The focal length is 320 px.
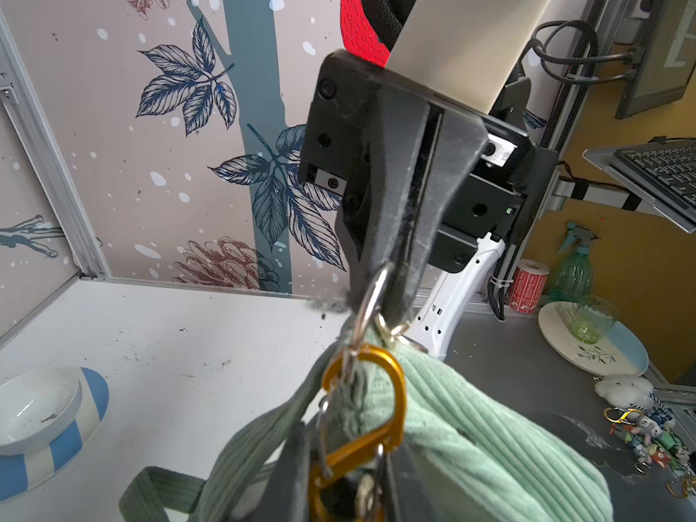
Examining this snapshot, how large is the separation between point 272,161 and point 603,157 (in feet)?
1.90

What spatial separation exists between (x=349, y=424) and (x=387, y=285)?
0.121 ft

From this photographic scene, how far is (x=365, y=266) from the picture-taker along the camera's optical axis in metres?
0.10

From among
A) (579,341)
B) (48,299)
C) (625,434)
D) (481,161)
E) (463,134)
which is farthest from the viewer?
(48,299)

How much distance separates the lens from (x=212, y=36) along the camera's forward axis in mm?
549

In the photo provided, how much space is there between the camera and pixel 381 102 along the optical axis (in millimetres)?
122

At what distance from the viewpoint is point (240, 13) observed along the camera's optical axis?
1.738ft

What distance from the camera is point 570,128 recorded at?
56.8 centimetres

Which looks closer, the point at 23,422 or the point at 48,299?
the point at 23,422

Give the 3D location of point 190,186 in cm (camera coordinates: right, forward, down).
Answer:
(-34.9, 70.7, -15.6)

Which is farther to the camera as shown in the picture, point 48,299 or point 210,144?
point 48,299

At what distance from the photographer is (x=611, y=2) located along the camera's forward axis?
0.47m

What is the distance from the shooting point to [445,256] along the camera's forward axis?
0.558 ft

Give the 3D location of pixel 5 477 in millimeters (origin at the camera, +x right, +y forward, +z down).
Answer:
(-473, 443, 280)

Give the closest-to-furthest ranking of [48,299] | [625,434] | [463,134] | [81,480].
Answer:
[463,134]
[81,480]
[625,434]
[48,299]

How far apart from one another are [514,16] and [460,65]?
0.94 inches

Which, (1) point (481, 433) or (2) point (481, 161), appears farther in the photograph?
(2) point (481, 161)

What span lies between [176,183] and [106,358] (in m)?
0.35

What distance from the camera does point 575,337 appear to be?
0.70 m

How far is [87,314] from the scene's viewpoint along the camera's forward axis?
2.272 feet

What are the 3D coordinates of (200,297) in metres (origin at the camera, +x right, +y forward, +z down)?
(-0.349, 0.757, 0.080)

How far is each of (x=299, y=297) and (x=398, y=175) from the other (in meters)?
0.75

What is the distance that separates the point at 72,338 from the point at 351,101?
2.547ft
